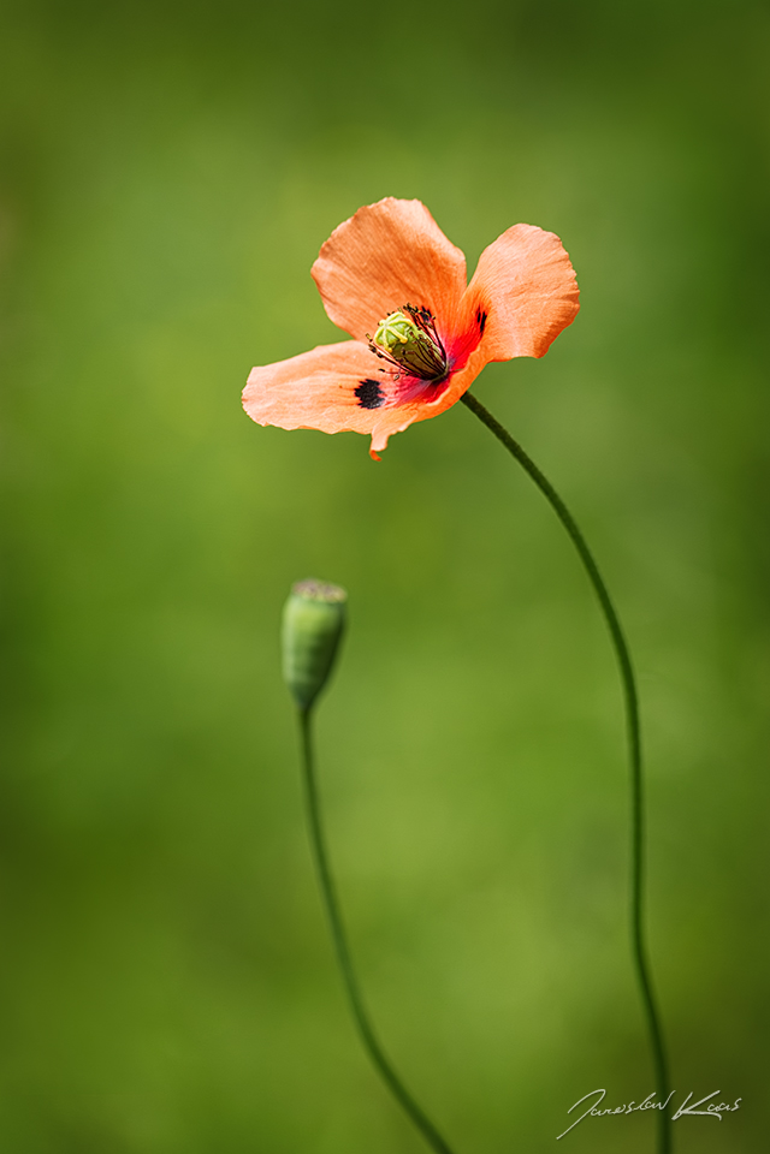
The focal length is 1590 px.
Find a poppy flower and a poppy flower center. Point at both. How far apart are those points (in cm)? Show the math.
Poppy flower: pixel (414, 323), depth ≈ 20.6 cm
Poppy flower center: pixel (412, 344), depth ≈ 19.7 cm
Gap in the image plane ≈ 0.4 cm
Depth gap = 20.6 - 19.7 = 0.9 cm
Straight-line distance = √(gap in the image plane² + depth gap²) = √(0.4² + 0.9²) = 1.0 cm
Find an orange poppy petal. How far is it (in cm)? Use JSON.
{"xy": [347, 393], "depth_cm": 19.9}
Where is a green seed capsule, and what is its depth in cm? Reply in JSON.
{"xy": [311, 637], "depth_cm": 21.7}
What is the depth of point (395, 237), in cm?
20.2
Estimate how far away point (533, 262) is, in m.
0.185
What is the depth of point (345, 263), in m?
0.204
